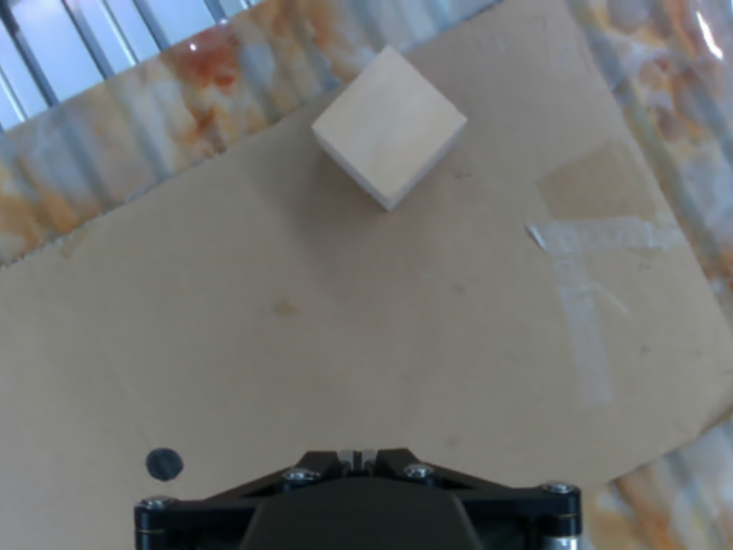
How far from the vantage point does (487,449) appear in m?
0.431

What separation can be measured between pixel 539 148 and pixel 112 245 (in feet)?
0.897

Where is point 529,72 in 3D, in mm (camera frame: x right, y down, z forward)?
(100, -125, 429)

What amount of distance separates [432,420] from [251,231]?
165 mm

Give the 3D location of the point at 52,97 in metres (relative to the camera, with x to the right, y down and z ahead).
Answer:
(-0.199, -0.113, 0.441)

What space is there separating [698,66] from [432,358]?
24.4 cm

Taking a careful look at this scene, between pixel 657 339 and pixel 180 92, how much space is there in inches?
13.19

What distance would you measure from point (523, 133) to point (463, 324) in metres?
0.124

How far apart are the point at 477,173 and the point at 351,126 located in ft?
0.321

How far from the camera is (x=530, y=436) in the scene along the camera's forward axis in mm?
430

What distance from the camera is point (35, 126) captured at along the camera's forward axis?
0.440 meters

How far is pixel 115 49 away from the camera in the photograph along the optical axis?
17.31 inches

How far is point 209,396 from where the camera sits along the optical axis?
0.434 m

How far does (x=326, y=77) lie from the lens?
1.430 ft

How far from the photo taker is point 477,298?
0.429 metres

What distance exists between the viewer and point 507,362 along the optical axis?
1.409 ft

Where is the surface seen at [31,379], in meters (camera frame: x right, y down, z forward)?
(-0.212, 0.066, 0.436)

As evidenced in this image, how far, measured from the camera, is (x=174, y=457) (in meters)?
0.435
